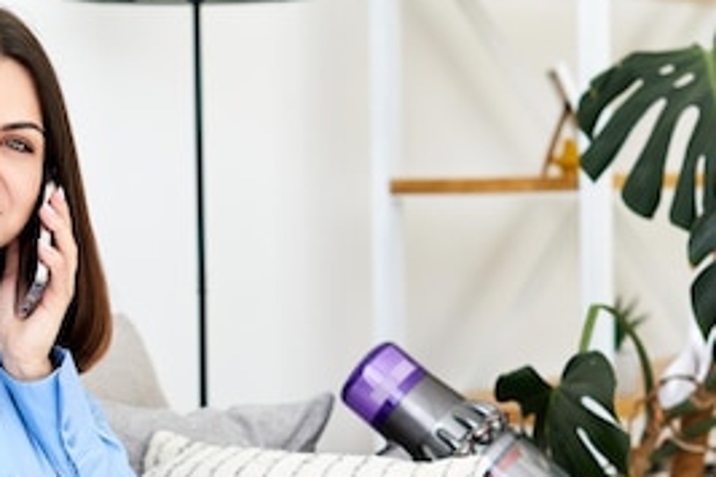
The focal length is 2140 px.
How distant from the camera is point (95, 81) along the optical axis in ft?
11.6

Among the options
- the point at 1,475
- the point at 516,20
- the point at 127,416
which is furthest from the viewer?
the point at 516,20

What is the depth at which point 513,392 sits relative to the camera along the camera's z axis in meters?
2.91

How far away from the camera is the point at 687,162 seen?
2808mm

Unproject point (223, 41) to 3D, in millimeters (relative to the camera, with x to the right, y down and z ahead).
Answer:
(-241, -354, 3860)

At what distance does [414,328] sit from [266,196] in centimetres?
69

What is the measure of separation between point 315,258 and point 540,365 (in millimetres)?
957

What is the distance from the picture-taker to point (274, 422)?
275 centimetres

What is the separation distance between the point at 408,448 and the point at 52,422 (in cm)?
65

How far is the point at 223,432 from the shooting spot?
2.70 meters

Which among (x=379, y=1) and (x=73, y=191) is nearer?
(x=73, y=191)

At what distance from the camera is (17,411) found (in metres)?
2.12

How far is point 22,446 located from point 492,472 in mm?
693

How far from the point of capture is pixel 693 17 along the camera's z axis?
5520 millimetres

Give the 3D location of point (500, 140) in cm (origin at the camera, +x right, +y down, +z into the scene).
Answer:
(31, -21, 479)

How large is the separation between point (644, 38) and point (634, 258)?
2.77 ft

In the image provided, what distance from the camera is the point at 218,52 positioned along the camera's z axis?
3.84 metres

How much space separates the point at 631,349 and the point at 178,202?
1413mm

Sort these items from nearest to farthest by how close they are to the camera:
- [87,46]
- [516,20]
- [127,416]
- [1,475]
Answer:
[1,475] → [127,416] → [87,46] → [516,20]

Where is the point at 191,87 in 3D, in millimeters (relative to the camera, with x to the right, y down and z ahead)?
(-291, -266, 3759)

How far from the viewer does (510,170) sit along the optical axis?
4.81m

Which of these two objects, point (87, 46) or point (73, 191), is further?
point (87, 46)

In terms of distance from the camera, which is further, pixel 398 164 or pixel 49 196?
pixel 398 164
